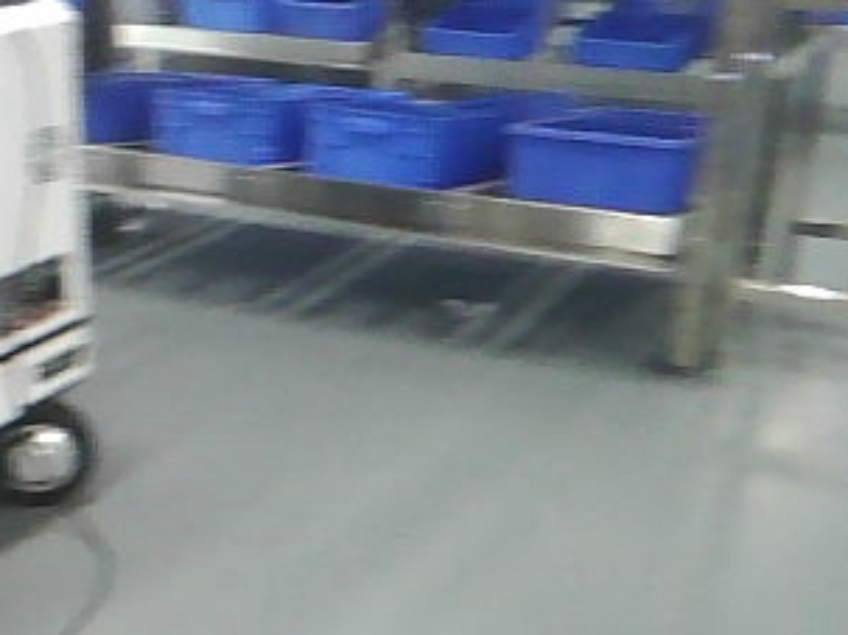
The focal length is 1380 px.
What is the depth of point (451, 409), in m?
2.751
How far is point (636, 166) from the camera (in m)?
2.695
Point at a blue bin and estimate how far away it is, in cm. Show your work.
Position in the image: (600, 158)
Endpoints: (509, 148), (695, 165)
Apparent size = sqrt((695 - 509)^2 + (165 - 148)^2) = 187 px
Actual size ≈ 36.4 cm
Depth = focal length * actual size / apparent size = 1380 * 36.4 / 187 = 268.6 cm
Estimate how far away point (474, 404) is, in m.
2.780
